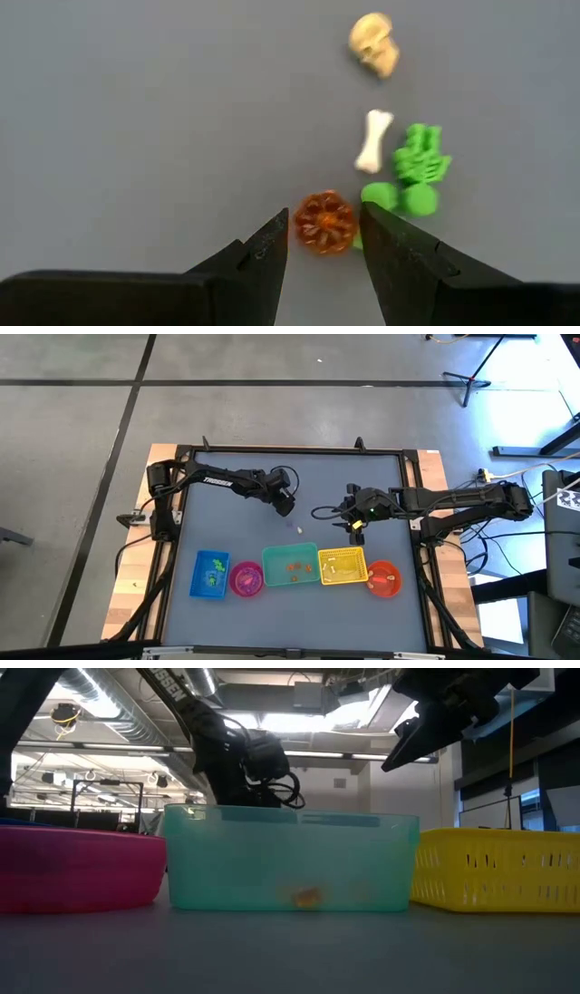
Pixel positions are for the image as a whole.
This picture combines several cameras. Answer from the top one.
width of the orange pumpkin at (324, 222)? A rough figure will do. Answer in a sentence. -> From the image, the width of the orange pumpkin at (324, 222) is estimated at 0.02 metres.
i need the depth for the orange pumpkin at (324, 222)
A rough figure will do. Answer in a sentence. -> The estimated depth of the orange pumpkin at (324, 222) from the camera is 0.11 metres.
depth from camera for the white bone at (371, 141)
A rough figure will do. Answer in a sentence. -> The range from the camera to the white bone at (371, 141) is 0.11 metres.
Give the depth of the green skeleton at (419, 163) relative to the camera. A rough figure will do. Answer in a sentence. -> The green skeleton at (419, 163) sits 0.11 metres from the camera.
